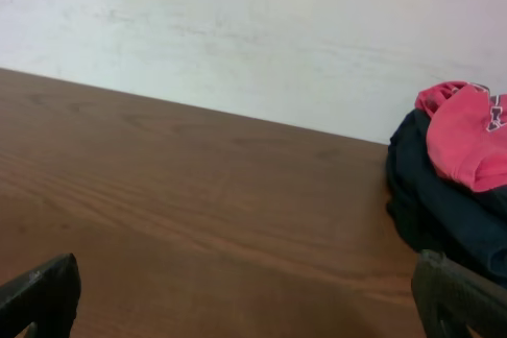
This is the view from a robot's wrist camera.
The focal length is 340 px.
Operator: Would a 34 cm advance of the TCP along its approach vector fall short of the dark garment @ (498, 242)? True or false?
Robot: false
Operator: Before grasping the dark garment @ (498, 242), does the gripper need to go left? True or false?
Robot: false
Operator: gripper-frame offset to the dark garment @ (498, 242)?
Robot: right 21.7 cm, down 11.5 cm, forward 15.9 cm
